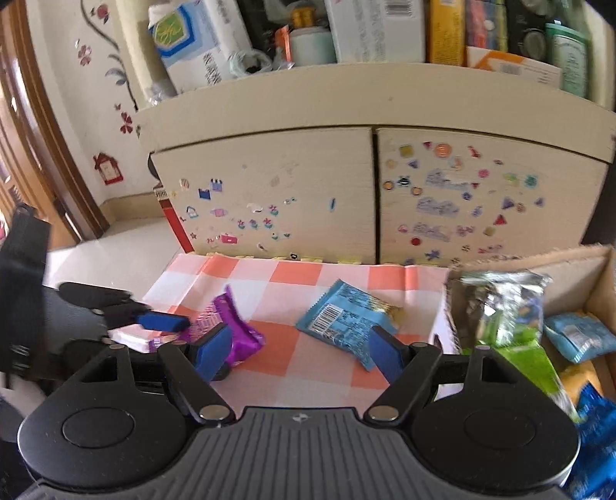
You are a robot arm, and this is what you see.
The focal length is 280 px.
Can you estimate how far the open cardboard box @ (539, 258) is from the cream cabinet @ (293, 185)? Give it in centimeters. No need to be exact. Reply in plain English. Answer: About 24cm.
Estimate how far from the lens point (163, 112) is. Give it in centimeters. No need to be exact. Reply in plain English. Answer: It's roughly 26cm from the lens.
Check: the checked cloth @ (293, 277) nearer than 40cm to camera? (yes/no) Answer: yes
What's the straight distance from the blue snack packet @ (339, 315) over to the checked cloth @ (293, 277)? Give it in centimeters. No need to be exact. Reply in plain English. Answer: Straight line: 11cm.
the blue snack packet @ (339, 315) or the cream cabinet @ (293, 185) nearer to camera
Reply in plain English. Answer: Should be the blue snack packet.
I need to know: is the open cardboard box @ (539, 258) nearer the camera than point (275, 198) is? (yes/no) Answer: yes
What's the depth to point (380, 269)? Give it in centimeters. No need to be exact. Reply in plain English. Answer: Depth: 31cm.
